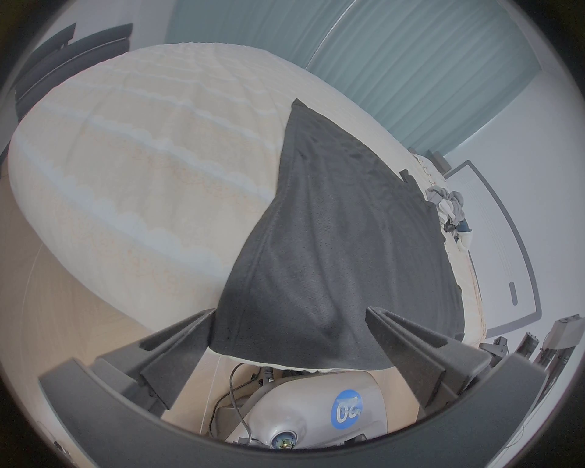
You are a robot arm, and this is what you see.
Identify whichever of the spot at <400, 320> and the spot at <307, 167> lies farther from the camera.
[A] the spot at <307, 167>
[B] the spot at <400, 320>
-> [A]
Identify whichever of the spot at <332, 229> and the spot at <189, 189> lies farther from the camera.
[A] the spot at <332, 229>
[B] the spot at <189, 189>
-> [A]
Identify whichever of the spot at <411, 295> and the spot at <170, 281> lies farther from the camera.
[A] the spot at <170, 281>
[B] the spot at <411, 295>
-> [B]
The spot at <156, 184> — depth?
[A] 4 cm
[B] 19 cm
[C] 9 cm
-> [C]
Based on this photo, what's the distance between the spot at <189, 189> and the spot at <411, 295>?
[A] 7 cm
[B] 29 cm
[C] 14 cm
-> [B]
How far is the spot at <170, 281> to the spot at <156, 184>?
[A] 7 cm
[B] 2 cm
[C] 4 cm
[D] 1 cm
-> [A]
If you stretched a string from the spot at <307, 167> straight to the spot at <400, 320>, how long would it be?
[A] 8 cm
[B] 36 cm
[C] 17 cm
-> [C]
